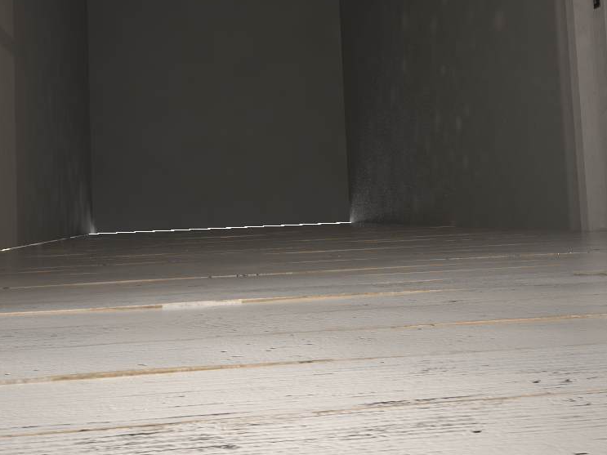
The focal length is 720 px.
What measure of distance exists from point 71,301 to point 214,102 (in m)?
6.37

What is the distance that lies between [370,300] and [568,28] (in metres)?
2.60

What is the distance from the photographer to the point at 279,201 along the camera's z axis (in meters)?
7.51

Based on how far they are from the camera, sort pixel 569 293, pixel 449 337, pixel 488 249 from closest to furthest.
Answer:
pixel 449 337, pixel 569 293, pixel 488 249

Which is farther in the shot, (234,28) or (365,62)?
(234,28)

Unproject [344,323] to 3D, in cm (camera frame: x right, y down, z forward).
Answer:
(5, 11, 88)

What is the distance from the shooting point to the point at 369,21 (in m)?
6.39

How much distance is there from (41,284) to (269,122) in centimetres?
605

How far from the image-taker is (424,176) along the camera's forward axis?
17.0 feet

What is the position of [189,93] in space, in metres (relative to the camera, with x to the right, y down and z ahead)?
(-1.18, -1.38, 7.34)

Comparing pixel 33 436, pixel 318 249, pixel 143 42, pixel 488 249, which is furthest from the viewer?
pixel 143 42

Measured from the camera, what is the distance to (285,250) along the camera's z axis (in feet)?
8.41

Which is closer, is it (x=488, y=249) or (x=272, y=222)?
(x=488, y=249)

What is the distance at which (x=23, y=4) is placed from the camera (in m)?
4.23

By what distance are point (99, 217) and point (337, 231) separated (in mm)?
3494

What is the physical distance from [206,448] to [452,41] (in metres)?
4.37

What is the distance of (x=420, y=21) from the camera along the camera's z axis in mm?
5053

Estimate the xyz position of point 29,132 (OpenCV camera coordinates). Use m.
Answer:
(-1.69, -0.58, 4.36)

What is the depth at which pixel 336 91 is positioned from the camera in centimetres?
759

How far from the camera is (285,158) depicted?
7518mm

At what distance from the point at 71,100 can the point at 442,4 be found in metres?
3.22

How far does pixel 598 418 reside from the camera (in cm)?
47

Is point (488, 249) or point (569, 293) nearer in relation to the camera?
point (569, 293)
